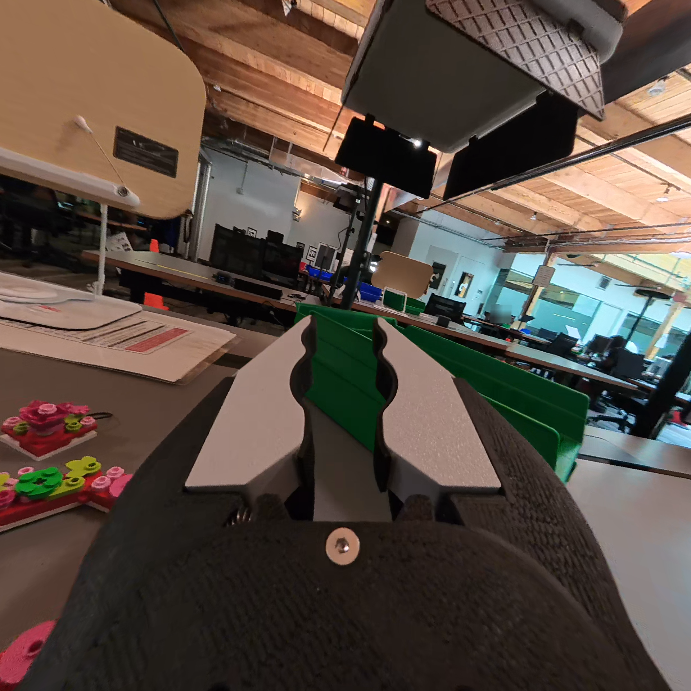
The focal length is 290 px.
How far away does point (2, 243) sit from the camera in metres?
3.290

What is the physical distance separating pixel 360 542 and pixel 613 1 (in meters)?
0.433

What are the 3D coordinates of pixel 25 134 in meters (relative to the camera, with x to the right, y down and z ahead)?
(-0.364, -0.241, 0.330)

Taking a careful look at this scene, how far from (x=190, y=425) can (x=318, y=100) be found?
618.3cm

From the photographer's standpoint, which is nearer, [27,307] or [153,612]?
[153,612]

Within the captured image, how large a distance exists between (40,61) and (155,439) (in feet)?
1.512

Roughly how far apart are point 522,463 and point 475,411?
0.057 feet

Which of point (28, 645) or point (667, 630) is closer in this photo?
point (28, 645)

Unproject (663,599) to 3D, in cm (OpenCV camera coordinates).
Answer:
(23.1, 18.4, 21.1)

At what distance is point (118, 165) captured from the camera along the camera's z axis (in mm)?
377

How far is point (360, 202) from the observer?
1.506 m

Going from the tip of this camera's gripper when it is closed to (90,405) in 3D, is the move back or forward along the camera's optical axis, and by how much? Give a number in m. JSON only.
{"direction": "forward", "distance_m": 0.075}

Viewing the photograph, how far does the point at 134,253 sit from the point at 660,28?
10.610ft

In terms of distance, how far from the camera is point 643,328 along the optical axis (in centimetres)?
487.3

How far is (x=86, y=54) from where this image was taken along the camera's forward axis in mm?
351

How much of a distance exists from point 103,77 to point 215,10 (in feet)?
15.575

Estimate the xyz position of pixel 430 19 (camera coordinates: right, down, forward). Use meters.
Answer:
(0.077, -0.297, 0.265)

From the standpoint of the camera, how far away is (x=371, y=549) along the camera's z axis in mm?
50

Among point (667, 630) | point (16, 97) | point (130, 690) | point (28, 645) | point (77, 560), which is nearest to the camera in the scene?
point (130, 690)

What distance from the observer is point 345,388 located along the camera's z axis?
29.6 centimetres

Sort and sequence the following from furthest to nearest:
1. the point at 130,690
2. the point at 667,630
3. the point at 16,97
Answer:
the point at 16,97 → the point at 667,630 → the point at 130,690

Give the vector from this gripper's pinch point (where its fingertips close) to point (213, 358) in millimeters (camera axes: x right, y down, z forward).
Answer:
(-169, 31, 221)

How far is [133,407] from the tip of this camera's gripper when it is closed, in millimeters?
206

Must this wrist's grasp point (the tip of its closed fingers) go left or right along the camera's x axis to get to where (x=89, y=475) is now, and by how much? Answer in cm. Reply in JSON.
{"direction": "left", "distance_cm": 13.8}

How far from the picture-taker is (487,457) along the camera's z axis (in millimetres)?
69

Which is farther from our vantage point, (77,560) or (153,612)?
(77,560)

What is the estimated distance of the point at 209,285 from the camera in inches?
58.43
